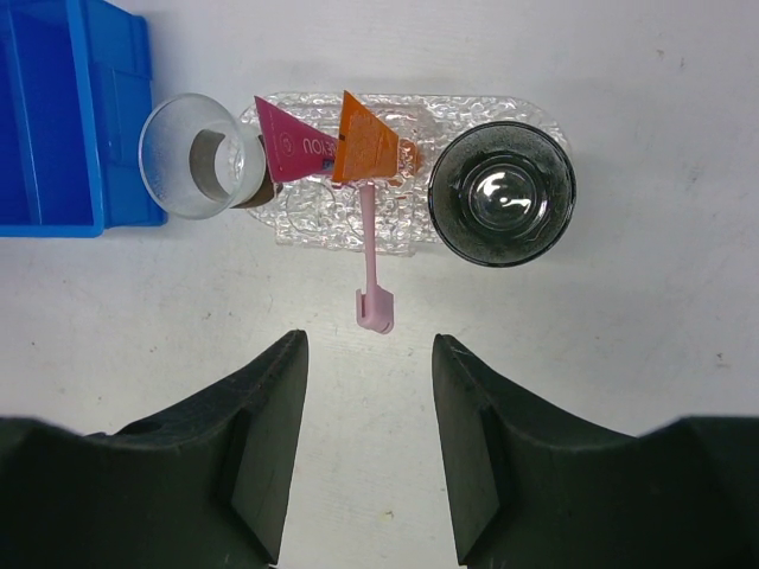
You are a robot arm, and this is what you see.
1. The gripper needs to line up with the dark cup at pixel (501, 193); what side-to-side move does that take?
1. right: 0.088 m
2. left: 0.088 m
1
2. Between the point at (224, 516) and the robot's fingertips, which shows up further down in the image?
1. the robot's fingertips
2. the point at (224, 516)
2
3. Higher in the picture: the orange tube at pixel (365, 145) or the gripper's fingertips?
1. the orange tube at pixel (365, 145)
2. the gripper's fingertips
1
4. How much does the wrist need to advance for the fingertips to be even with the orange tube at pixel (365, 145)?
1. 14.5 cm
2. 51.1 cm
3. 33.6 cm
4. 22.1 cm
1
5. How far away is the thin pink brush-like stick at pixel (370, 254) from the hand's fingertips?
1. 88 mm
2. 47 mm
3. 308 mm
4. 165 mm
4
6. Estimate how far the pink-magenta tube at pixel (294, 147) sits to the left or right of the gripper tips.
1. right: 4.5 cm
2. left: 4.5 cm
2
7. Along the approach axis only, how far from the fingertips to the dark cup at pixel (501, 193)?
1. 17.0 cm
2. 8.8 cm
1
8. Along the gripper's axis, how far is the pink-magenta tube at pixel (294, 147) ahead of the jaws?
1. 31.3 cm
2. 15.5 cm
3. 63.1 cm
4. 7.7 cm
2
